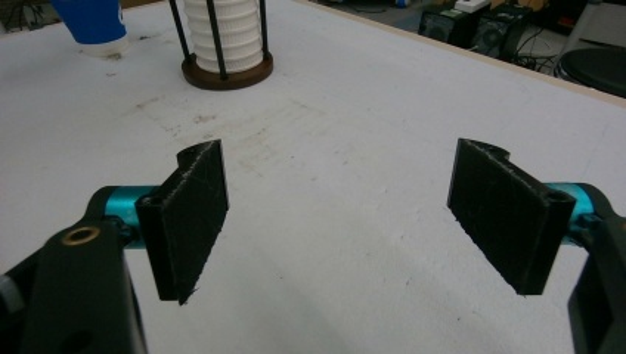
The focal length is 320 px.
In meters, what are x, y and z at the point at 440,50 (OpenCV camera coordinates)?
(0.174, -0.171, 0.436)

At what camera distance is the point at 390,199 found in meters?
0.237

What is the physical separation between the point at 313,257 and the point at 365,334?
53 mm

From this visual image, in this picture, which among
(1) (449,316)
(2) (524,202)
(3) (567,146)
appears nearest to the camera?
(2) (524,202)

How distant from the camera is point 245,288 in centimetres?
18.6

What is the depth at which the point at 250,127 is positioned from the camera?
0.991 feet

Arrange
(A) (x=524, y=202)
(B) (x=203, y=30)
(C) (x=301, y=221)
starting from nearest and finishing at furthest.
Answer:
(A) (x=524, y=202), (C) (x=301, y=221), (B) (x=203, y=30)

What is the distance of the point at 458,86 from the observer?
363mm

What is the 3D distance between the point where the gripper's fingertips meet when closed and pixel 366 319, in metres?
0.096

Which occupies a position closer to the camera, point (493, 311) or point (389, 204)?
point (493, 311)

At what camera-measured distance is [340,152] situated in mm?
276

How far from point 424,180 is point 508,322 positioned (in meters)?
0.111

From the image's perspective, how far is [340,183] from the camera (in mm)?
248

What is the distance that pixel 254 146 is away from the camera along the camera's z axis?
28.1 centimetres

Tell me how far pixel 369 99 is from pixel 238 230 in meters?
0.204

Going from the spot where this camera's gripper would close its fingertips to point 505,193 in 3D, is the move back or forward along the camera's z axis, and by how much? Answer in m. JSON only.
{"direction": "back", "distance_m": 0.030}

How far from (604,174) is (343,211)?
8.59 inches

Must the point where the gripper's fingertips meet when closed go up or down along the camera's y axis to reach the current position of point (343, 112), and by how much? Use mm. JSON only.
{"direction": "up", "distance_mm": 70}

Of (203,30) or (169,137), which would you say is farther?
(203,30)

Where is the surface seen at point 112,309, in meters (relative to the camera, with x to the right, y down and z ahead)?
(-0.031, 0.021, 0.050)

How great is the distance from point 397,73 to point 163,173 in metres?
0.286

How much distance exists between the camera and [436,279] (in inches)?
7.48

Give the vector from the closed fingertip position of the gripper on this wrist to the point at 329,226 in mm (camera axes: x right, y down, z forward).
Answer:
(3, 27, 106)

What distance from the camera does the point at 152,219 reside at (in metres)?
0.071

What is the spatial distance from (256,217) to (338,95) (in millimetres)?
183

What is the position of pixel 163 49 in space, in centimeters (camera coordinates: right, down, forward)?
(-20.4, -17.3, 43.4)
